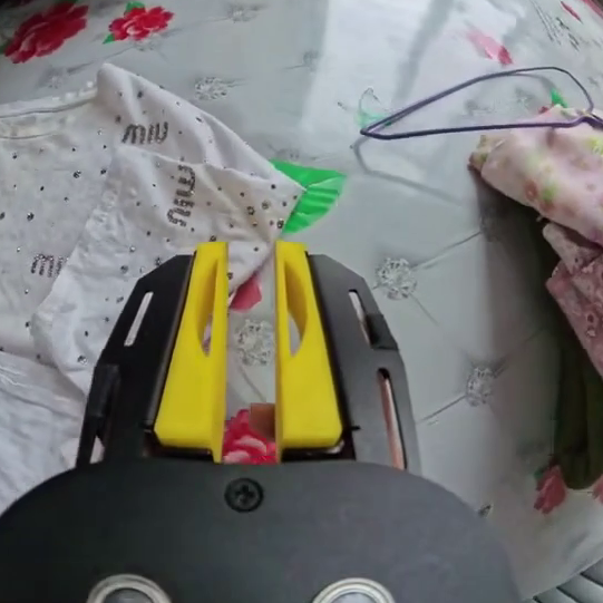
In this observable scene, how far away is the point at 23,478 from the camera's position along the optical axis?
16.1 centimetres

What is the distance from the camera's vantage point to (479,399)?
9.23 inches

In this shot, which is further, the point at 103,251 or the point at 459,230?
the point at 459,230

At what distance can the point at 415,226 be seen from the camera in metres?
0.24

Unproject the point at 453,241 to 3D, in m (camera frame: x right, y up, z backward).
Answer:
(0.127, 0.045, -0.244)

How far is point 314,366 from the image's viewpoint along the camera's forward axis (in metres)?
0.08

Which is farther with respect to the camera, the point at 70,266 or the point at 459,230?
the point at 459,230

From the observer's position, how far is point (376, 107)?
24.9 centimetres

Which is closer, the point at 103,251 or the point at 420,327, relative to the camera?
the point at 103,251

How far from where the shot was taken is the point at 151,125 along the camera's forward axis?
20.9cm

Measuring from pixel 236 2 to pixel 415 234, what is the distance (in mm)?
323

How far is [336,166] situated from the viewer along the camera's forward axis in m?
0.23

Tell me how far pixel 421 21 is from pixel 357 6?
89mm

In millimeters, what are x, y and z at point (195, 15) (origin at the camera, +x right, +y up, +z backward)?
(-102, 313, -234)

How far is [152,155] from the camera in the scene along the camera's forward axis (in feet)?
0.66

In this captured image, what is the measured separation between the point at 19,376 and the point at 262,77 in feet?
1.09

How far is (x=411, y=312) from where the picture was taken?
0.23 meters

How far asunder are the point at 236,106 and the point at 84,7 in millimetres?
302

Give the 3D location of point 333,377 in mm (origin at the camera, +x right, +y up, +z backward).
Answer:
(8, -18, -77)

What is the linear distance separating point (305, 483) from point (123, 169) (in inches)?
9.43

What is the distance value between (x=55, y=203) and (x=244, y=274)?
0.17 metres
